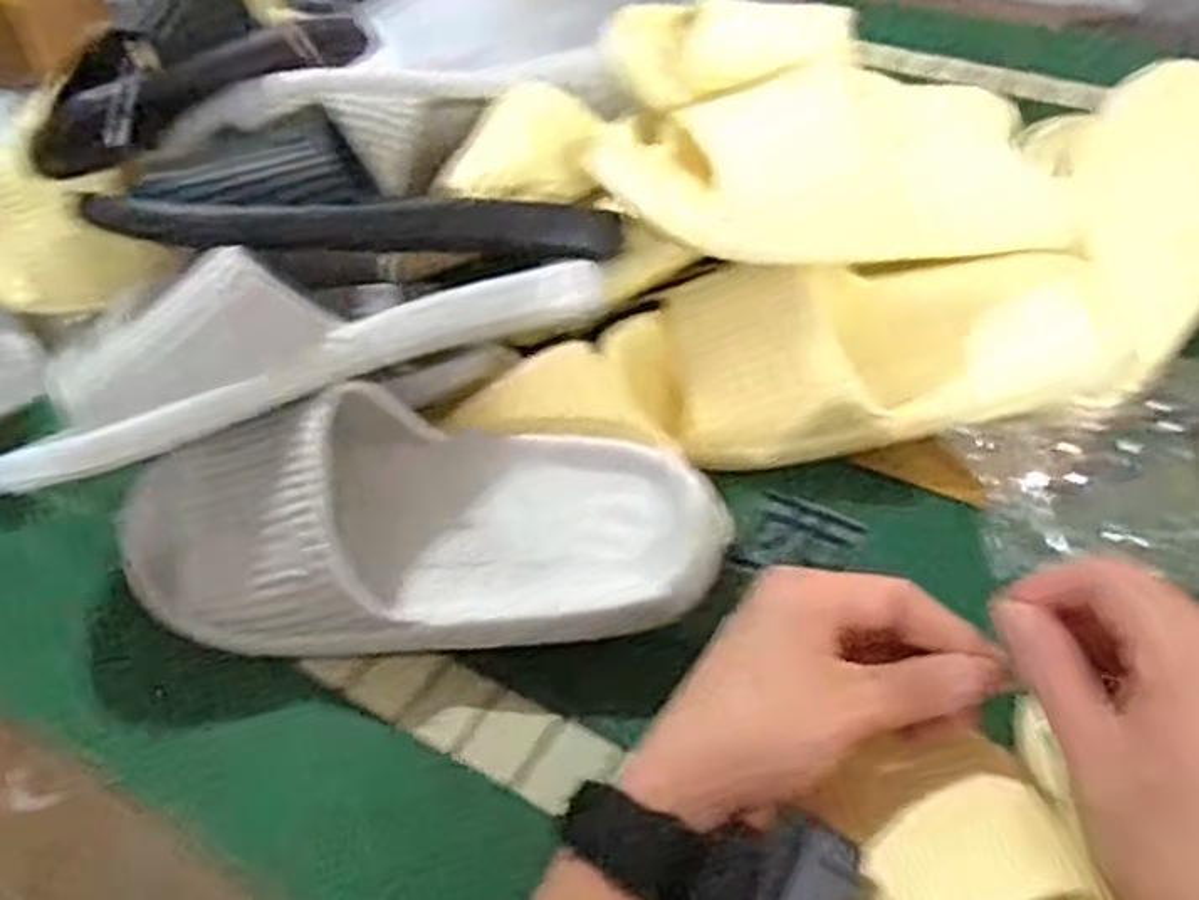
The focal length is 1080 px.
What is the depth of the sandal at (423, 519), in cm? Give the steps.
Opposite edges: (117, 519), (731, 519)
Real size ≈ 27.2 cm
Apparent size = 731 - 117 = 614 px
Distance = focal length × real size / apparent size = 1080 × 27.2 / 614 = 47.8 cm
